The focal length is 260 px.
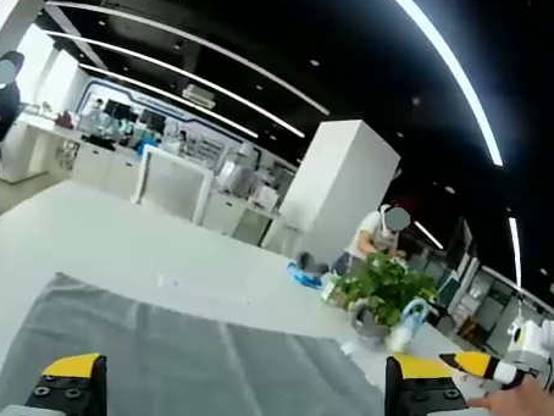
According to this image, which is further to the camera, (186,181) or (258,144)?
(258,144)

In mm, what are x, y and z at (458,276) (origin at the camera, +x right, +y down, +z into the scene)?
(1521, 501, 1706)

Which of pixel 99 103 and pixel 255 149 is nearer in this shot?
pixel 99 103

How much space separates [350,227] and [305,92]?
2.31 m

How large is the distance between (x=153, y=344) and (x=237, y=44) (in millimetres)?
4096

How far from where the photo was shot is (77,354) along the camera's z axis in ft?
0.71

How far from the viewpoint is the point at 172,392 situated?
25.5 centimetres

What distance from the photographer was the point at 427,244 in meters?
5.46

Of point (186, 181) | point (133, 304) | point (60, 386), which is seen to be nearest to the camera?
point (60, 386)

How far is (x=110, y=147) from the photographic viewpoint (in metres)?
2.35

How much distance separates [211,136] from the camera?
6.58 m

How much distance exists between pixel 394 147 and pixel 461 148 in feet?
4.13

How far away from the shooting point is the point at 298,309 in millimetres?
762

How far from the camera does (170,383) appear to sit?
267 millimetres

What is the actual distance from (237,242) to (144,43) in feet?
16.25

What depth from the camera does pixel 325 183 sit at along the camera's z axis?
12.279 ft

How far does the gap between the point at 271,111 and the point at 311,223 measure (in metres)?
3.10

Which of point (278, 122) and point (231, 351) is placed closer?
point (231, 351)

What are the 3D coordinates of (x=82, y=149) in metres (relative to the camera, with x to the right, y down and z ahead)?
(-1.994, -0.692, 2.097)

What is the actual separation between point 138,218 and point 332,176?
3153mm

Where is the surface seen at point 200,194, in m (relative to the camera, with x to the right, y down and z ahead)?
(-0.370, -0.070, 1.227)

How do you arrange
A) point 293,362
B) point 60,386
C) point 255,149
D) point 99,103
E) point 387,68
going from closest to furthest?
1. point 60,386
2. point 293,362
3. point 387,68
4. point 99,103
5. point 255,149

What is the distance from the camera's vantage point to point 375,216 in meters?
1.82
